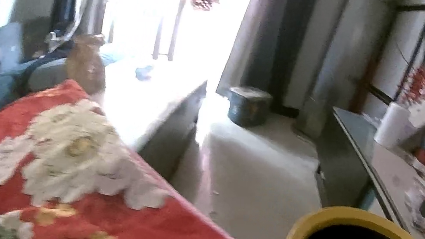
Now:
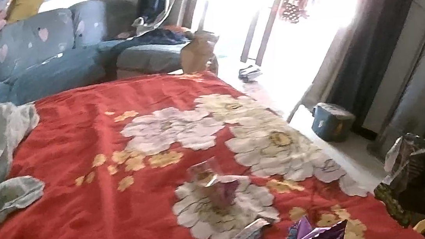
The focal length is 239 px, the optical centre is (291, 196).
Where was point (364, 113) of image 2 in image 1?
[283, 91]
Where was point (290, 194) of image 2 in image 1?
[52, 225]
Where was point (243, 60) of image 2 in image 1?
[155, 57]
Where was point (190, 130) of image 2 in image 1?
[3, 163]
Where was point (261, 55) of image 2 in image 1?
[172, 49]
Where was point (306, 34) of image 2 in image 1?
[220, 20]
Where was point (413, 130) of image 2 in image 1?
[336, 100]
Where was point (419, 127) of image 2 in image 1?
[343, 96]
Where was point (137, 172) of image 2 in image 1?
out of view
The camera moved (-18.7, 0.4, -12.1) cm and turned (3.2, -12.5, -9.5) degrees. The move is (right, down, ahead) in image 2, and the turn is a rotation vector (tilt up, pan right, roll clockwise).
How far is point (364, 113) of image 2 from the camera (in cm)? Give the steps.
In image 1: (283, 91)
Lens distortion: too large to triangulate
Estimated depth ≈ 208.3 cm
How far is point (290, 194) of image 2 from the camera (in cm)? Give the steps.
In image 1: (52, 225)
Lens distortion: too large to triangulate
Estimated depth ≈ 29.6 cm
